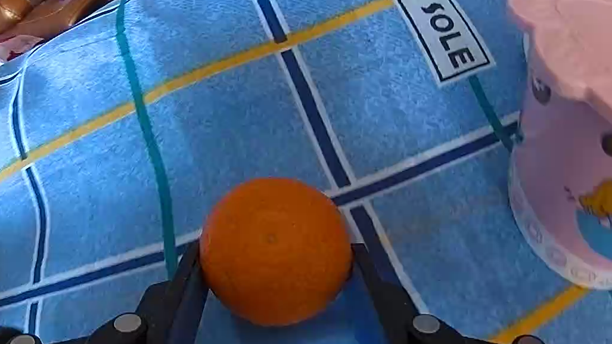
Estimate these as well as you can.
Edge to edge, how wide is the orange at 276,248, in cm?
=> approx. 4.5 centimeters
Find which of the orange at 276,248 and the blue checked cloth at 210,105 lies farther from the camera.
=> the blue checked cloth
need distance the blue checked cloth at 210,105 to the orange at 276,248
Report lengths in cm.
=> approx. 9.7 centimeters
